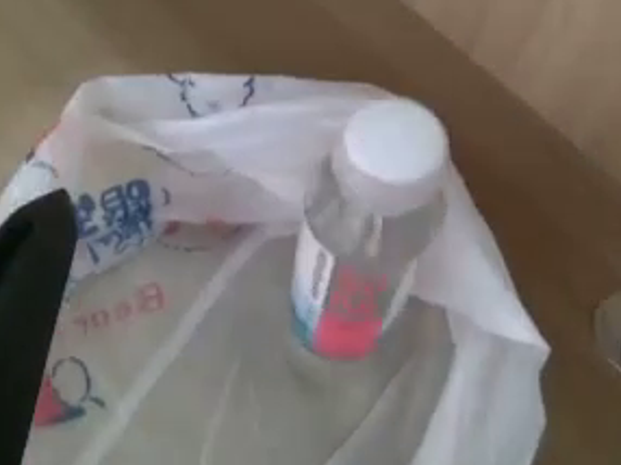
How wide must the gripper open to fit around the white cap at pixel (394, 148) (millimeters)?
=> About 42 millimeters
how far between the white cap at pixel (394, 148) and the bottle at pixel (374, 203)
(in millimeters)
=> About 23 millimeters
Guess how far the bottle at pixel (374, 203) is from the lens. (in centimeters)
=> About 28.2 centimeters
